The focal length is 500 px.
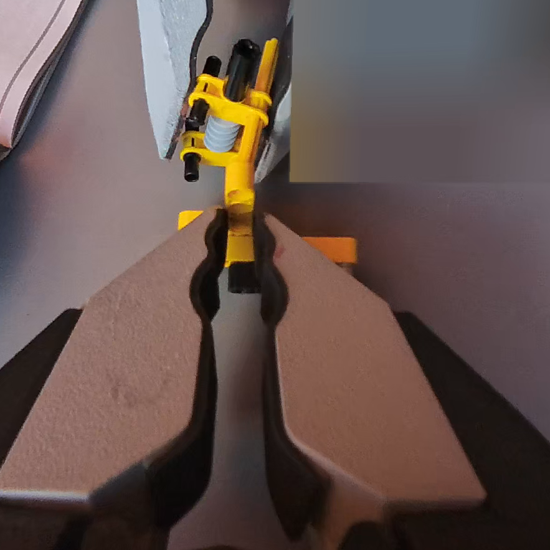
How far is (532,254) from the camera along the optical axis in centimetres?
17.9

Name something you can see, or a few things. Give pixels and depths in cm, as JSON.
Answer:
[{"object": "assembly", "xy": [227, 129], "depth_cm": 14.8}]

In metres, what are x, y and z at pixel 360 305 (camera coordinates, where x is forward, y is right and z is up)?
(0.099, 0.016, -0.006)

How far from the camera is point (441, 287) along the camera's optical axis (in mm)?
172

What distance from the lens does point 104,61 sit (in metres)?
0.185

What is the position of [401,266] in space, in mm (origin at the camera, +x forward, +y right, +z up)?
(172, 42, 3)

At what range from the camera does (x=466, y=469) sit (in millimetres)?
70

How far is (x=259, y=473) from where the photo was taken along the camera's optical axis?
5.79 inches

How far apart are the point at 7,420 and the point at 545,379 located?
0.511 ft

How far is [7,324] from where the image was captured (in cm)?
15.1

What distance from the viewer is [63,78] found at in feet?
0.595

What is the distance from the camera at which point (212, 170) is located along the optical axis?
0.575ft
